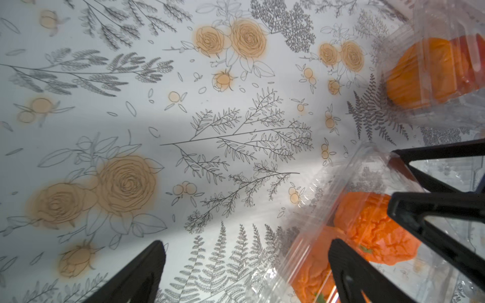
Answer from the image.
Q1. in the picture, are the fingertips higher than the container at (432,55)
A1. no

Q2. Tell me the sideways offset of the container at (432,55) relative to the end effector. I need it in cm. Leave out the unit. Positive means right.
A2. +20.9

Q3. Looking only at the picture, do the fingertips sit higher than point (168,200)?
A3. no

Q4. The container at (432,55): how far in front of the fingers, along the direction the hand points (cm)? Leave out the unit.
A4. 15.3

